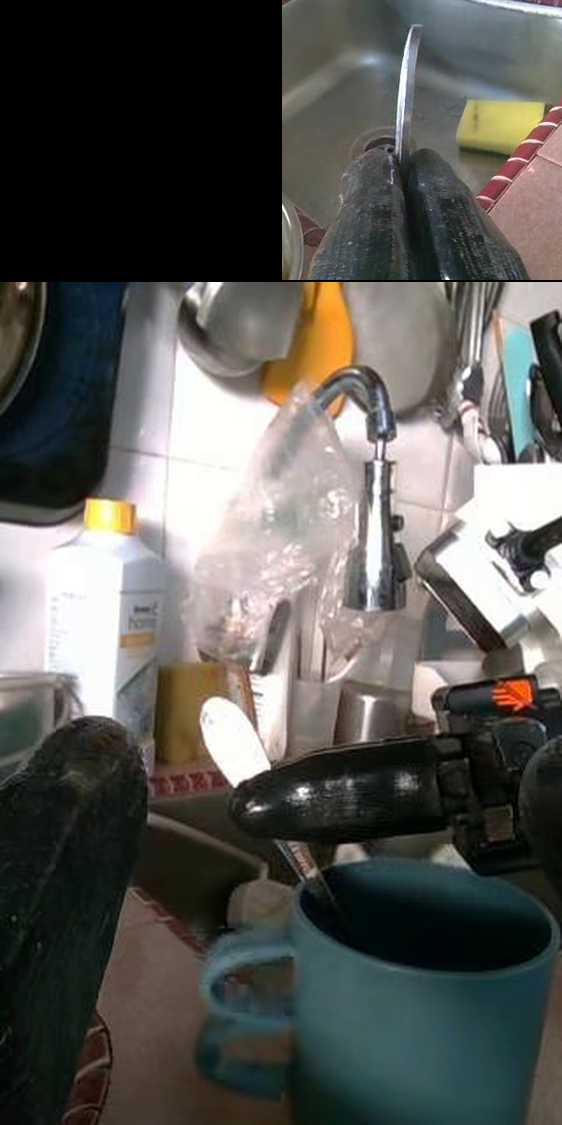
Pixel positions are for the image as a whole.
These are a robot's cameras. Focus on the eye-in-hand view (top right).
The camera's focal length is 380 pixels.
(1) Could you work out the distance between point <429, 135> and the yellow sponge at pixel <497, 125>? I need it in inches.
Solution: ~3.5 inches
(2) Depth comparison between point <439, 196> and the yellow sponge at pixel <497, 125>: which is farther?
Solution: the yellow sponge at pixel <497, 125>
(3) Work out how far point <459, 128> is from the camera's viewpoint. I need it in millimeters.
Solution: ~473 millimeters
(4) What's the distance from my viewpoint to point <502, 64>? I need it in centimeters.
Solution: ~47.0 centimeters
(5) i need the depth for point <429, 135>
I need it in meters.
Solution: ~0.504 meters
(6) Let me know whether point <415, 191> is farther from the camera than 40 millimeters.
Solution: yes
